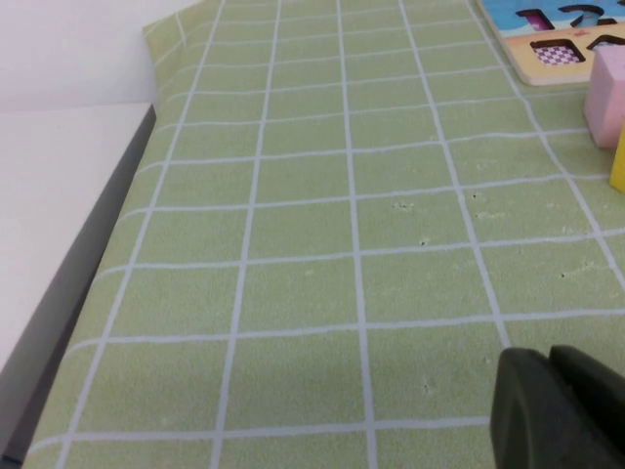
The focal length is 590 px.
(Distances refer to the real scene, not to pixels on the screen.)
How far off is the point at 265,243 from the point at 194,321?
2.02 inches

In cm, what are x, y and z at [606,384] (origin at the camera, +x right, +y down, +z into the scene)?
(4.7, 2.3, 9.7)

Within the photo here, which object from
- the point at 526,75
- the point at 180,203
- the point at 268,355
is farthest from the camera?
the point at 526,75

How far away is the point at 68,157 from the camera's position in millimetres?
518

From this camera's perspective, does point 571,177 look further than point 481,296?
Yes

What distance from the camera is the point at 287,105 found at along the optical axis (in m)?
0.367

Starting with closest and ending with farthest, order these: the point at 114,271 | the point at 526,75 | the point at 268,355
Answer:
1. the point at 268,355
2. the point at 114,271
3. the point at 526,75

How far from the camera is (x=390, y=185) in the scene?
29.0cm

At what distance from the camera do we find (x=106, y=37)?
22.31 inches

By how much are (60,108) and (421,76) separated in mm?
391

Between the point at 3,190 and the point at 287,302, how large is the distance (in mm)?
355

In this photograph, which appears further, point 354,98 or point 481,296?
point 354,98

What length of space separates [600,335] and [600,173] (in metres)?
0.103

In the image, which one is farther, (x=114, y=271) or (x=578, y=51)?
(x=578, y=51)

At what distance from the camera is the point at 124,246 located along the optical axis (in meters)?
0.272

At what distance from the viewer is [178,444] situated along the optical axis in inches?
7.52

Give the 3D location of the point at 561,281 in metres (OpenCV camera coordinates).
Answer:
(0.094, 0.016, 0.228)

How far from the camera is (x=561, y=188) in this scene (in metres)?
0.273

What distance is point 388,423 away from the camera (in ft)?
0.621

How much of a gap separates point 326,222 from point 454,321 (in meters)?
0.081

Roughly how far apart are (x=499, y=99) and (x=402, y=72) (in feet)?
0.229

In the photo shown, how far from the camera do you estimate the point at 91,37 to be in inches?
22.29

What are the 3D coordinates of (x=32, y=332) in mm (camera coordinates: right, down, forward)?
(-172, 57, 366)
